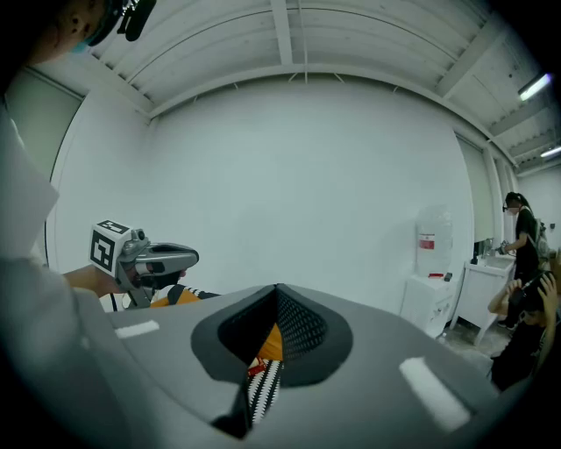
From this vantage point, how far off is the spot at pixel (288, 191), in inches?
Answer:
40.4 in, roughly.
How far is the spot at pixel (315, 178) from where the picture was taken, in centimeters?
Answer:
It's 101.5 cm away.
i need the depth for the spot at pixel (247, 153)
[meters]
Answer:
The spot at pixel (247, 153) sits about 1.100 m away.
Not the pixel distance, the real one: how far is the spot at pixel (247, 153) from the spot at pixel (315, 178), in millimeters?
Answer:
Around 635 mm, point to point.
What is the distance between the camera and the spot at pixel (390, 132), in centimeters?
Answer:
I'd estimate 91.9 cm.
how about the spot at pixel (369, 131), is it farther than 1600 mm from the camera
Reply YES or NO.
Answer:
NO
